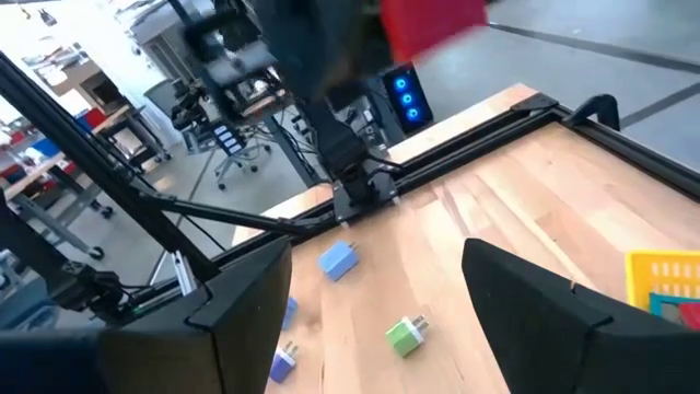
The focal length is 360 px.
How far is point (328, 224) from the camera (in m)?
0.69
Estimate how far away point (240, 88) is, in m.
0.20
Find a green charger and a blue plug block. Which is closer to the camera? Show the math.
Green charger: at (405, 337), depth: about 40.8 cm
Blue plug block: at (339, 258), depth: about 56.7 cm
Compare the depths: 40.8 < 56.7
Closer: green charger
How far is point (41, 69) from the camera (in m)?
4.43
